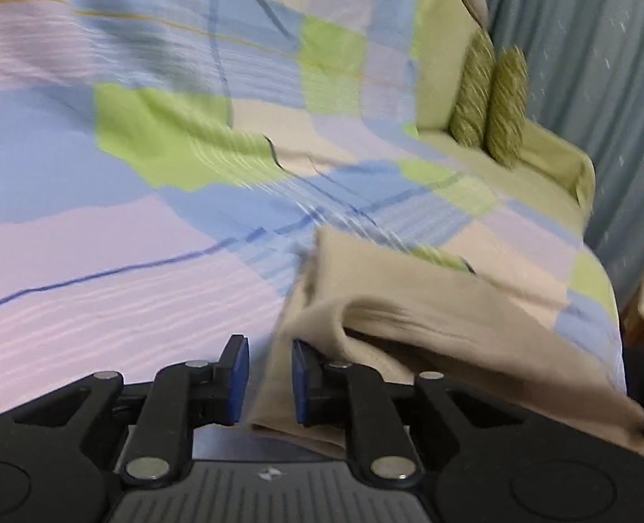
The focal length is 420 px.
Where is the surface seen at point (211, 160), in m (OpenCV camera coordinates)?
(-0.101, -0.094, 0.374)

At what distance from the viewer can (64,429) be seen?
0.06 metres

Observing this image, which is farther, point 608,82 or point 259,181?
point 608,82

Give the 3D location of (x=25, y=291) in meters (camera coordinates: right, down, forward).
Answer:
(-0.144, 0.016, 0.169)

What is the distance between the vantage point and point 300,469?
0.202 feet

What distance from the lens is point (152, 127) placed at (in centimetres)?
34.2

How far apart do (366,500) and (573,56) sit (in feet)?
6.27

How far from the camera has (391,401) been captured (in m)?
0.08

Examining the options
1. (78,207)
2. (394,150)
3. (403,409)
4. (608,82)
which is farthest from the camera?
(608,82)

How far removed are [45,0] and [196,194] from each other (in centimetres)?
20.8

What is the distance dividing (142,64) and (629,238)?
1.90m

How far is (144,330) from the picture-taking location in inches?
7.25

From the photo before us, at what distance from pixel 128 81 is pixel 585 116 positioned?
177.0 centimetres

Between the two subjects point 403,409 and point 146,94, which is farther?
point 146,94

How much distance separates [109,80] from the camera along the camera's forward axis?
30.1 centimetres

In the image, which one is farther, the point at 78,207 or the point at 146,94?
the point at 146,94

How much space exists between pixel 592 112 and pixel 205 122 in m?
1.70

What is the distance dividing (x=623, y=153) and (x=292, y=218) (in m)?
1.73

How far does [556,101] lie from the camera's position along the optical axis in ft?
4.89

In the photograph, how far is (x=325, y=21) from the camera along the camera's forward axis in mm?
547

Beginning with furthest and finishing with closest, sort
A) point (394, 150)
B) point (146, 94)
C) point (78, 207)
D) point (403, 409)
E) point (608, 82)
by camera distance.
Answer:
point (608, 82), point (394, 150), point (146, 94), point (78, 207), point (403, 409)

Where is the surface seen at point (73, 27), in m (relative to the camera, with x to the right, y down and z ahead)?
(-0.196, -0.190, 0.257)

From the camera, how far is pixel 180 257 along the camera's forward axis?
24.3 cm
